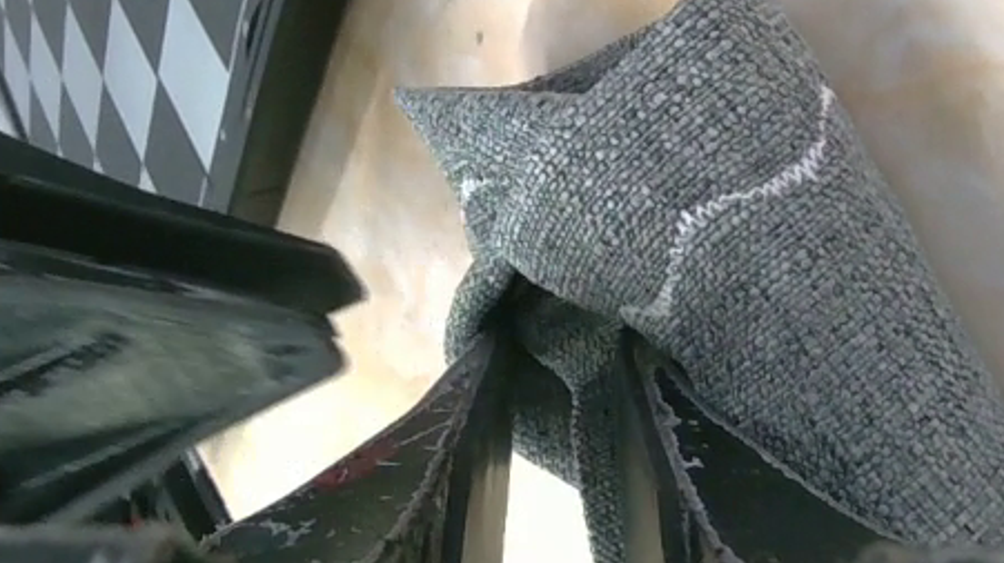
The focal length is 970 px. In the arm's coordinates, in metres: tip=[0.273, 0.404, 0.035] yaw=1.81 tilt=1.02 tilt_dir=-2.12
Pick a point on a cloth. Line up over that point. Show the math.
Cloth: at (671, 190)
Going straight down, the gripper lands at: (564, 350)
Offset right in the picture: about 0.030 m
Offset up in the picture: about 0.031 m
Picture right, in the arm's axes = (cos(yaw), sin(yaw)) = (cos(1.81), sin(1.81)) = (-0.237, 0.972)
Picture up, in the arm's axes = (-sin(yaw), cos(yaw)) = (-0.972, -0.237)
Move = offset right * picture right + offset up * picture up = 0.030 * (-0.237, 0.972) + 0.031 * (-0.972, -0.237) = (-0.037, 0.022) m
Goal = tip + move = (0.273, 0.404) + (-0.037, 0.022) = (0.236, 0.426) m
Distance to move = sqrt((-0.037)^2 + 0.022^2) = 0.043 m
Lined up already (within 0.02 m)? 0.043 >= 0.02, so no
